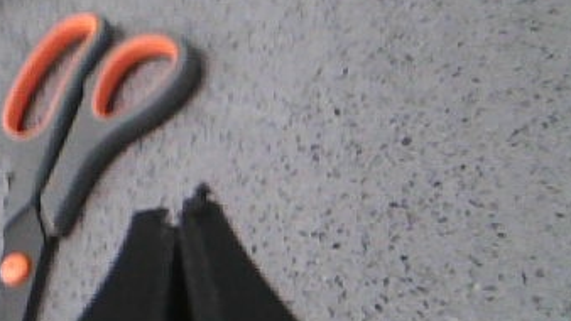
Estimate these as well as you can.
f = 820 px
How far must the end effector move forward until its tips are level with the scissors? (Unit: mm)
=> 172mm
